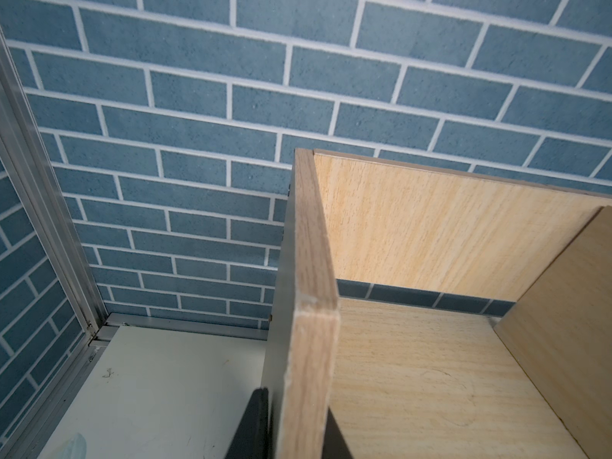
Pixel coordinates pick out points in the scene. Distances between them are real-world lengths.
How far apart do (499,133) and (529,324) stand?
0.22 meters

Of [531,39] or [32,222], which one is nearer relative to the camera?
[531,39]

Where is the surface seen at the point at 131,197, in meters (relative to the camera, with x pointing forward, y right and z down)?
(0.358, -0.255, -0.043)

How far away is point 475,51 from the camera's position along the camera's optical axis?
0.28 m

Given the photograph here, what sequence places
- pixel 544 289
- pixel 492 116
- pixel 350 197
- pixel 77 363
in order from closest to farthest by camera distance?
pixel 350 197, pixel 544 289, pixel 492 116, pixel 77 363

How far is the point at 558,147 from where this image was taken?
33.9cm

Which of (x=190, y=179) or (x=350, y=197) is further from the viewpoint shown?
(x=190, y=179)

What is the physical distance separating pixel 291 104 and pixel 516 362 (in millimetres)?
312

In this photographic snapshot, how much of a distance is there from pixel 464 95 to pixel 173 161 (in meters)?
0.36

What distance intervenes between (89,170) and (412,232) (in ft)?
1.35

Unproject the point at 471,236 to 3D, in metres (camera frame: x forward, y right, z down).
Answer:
(0.182, 0.112, 0.005)

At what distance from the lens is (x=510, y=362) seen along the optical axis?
209 millimetres

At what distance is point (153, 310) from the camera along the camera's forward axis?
1.578ft

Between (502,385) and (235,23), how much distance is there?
1.242ft

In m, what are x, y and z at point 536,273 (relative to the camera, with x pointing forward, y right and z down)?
(0.200, 0.169, 0.031)

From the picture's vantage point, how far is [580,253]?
0.590 ft

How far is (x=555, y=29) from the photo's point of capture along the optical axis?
0.28 m

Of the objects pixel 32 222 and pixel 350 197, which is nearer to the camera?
pixel 350 197

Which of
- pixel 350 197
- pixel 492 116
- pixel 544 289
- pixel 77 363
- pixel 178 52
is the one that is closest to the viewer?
pixel 350 197

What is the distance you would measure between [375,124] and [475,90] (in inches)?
4.32

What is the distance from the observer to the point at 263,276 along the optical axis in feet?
1.45

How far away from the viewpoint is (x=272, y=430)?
6.9cm

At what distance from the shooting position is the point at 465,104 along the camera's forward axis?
31.2cm
